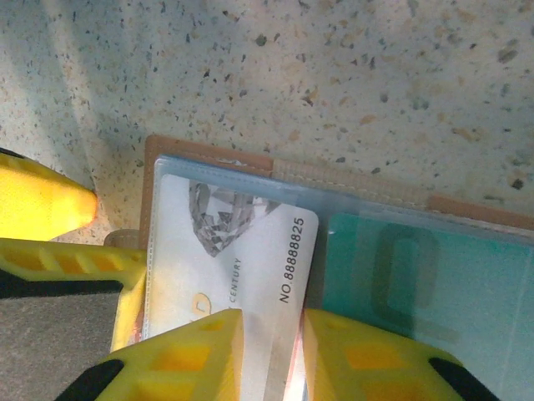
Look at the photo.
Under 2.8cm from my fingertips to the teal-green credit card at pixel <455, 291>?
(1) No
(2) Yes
1

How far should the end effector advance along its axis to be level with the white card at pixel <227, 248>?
1.5cm

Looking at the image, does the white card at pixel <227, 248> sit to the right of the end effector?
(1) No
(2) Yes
1

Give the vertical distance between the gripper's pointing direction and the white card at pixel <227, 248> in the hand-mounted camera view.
up by 1.6cm

